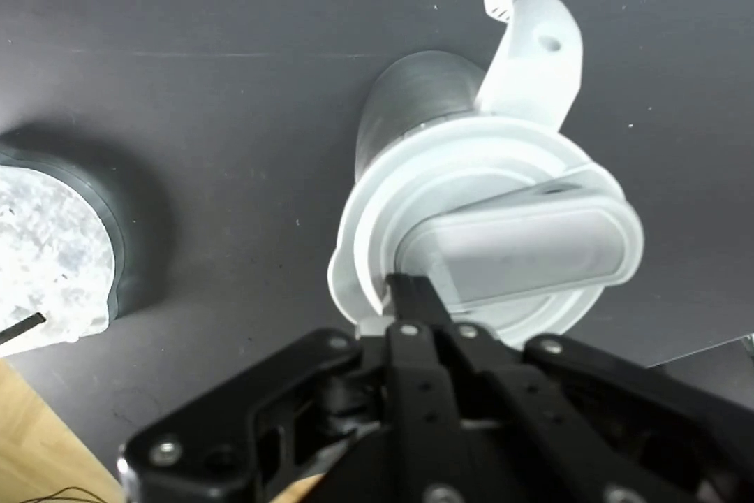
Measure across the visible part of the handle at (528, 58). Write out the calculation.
Actual size: about 2.8 cm
Edge pixels: (498, 48), (581, 78)
Apparent size = sqrt((581 - 498)^2 + (78 - 48)^2) = 88 px
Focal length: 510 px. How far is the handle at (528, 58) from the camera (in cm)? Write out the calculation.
Depth = focal length * actual size / apparent size = 510 * 2.8 / 88 = 16.2 cm
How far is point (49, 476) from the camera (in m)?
1.702
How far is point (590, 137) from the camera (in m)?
0.370
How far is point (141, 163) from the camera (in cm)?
41.8
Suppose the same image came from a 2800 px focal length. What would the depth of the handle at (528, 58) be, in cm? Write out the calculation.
Depth = focal length * actual size / apparent size = 2800 * 2.8 / 88 = 89.1 cm
